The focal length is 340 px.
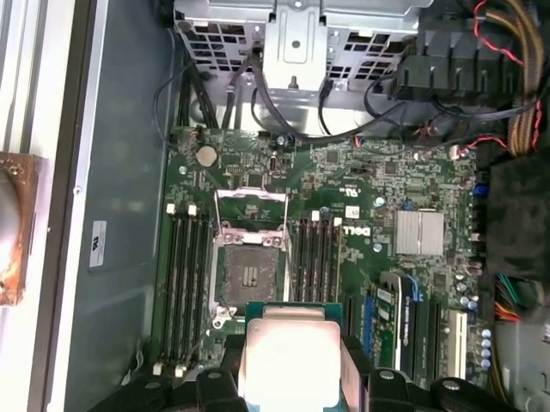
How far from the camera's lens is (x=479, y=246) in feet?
1.066

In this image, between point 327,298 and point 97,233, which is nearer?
point 97,233

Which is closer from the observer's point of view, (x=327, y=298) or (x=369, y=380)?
(x=369, y=380)

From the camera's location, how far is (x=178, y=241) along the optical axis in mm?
328

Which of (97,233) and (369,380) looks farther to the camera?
(97,233)

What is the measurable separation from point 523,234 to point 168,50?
0.346 m

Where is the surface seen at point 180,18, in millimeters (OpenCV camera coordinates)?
(-74, -153, 271)

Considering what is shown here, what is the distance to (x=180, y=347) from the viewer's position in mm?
321

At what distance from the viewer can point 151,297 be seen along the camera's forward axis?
327 mm

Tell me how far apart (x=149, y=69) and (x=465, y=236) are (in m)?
0.327

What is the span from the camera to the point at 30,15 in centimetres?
36.6

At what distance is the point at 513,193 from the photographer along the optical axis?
0.275 metres

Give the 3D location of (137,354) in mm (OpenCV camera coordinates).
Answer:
(-120, 128, 299)

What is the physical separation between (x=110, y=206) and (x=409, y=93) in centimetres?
24.6

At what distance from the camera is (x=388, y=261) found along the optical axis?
0.327 meters

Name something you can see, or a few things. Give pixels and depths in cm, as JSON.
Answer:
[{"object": "motherboard", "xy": [361, 184], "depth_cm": 33.4}, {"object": "socket", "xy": [247, 273], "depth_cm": 32.4}]

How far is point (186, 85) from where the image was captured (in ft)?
1.173

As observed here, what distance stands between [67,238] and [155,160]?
144mm
